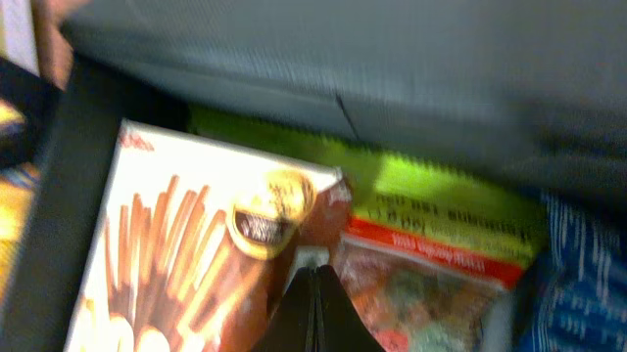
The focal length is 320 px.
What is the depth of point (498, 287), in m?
0.10
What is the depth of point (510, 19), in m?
0.07
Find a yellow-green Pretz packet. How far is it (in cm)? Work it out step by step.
Position in the image: (432, 213)
Opposite edges: (349, 236), (376, 151)
Span in the image = sqrt((376 - 349)**2 + (236 - 151)**2) = 89 px
Actual span ~ 3.3 cm
Distance = focal length * actual span / span in the image = 320 * 3.3 / 89 = 11.9 cm
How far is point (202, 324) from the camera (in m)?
0.09
